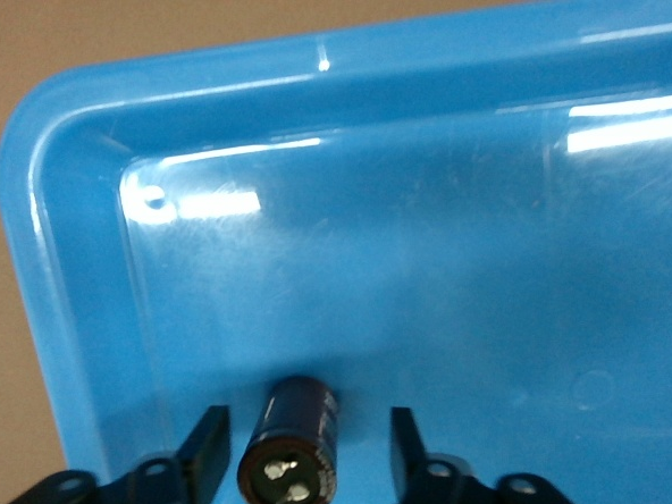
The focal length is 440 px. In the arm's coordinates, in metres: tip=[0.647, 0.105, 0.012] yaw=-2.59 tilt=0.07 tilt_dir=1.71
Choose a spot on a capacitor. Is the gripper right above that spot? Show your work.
Capacitor: pixel (292, 448)
Going straight down, the gripper lands at: (308, 443)
Offset right in the image ≈ -0.002 m
Offset up in the image ≈ 0.016 m
Image right, in the arm's axes = (cos(yaw), sin(yaw)) = (cos(-2.59), sin(-2.59)) = (-0.852, -0.524)
Image up, in the arm's axes = (-sin(yaw), cos(yaw)) = (0.524, -0.852)
Move = offset right × image right + offset up × image up = -0.002 × (-0.852, -0.524) + 0.016 × (0.524, -0.852) = (0.010, -0.013) m
Target = tip + move = (0.647, 0.105) + (0.010, -0.013) = (0.657, 0.092) m
Length of the move = √(0.010² + (-0.013)²) = 0.016 m
Lined up (within 0.02 m)? 0.016 < 0.02, so yes
